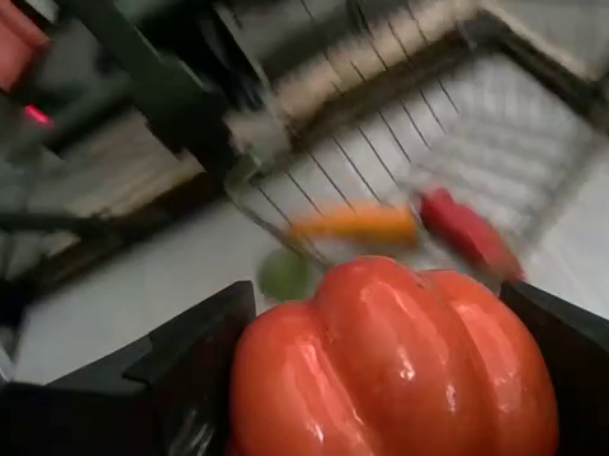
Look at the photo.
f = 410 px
Prompt: How far back from the lens is the spot at [104, 70], in cm? Digits only.
Response: 89.9

Prompt: How far is the spot at [204, 288] to the spot at [315, 238], in cm? Digits only.
Response: 17.0

Prompt: how far away is the spot at [543, 131] from the spot at [104, 70]
Give it in cm. Digits only.
Response: 86.1

Prompt: Compute the norm of the vector from the spot at [312, 397] to the spot at [410, 432]. Give it in cm. Digits only.
Response: 1.7

Prompt: From this vantage point, how far off is the spot at [312, 397], in cm? Digits only.
Response: 6.9

Prompt: Tell me the distance from the viewpoint to the spot at [8, 376]. Give it in cm. Digits only.
Response: 54.6

